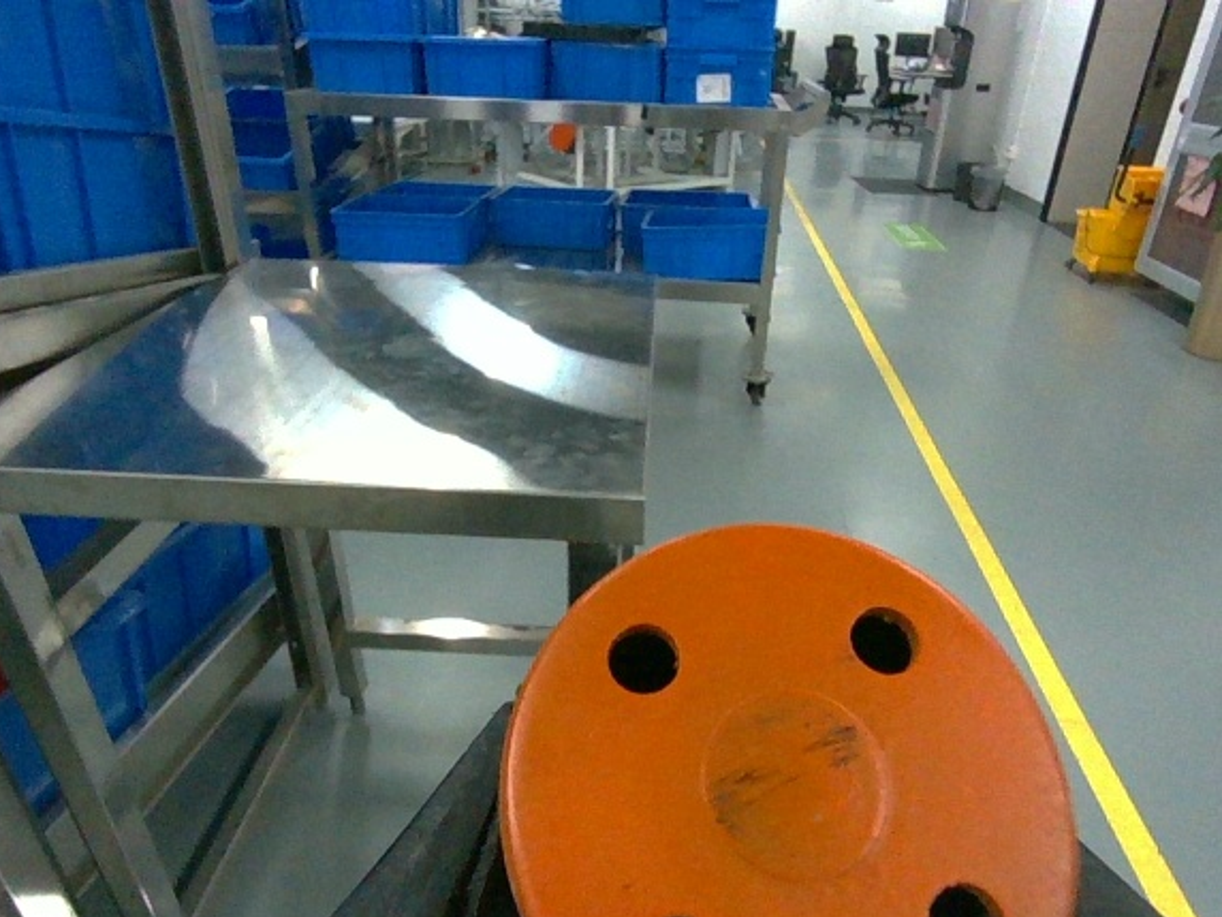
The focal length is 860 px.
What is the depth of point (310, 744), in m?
1.474
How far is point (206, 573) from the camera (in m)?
1.283
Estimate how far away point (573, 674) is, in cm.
7.1
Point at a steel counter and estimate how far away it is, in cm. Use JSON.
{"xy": [351, 409], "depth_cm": 73.3}
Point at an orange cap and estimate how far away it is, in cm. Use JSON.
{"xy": [789, 779], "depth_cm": 6.8}
